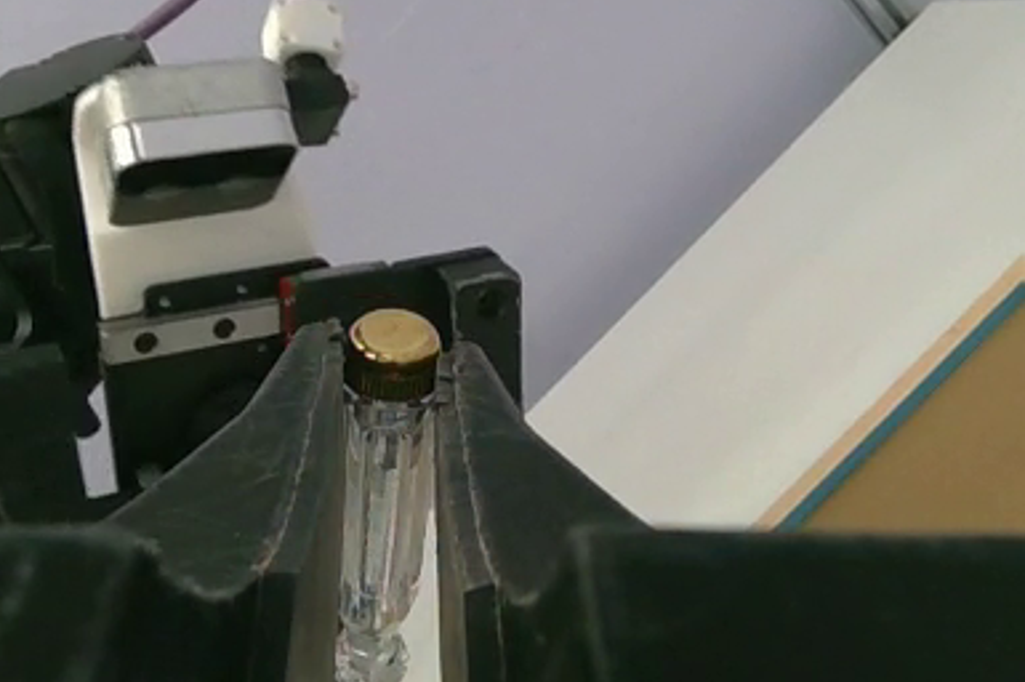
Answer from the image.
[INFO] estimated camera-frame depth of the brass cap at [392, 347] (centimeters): 14
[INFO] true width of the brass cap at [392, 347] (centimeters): 1
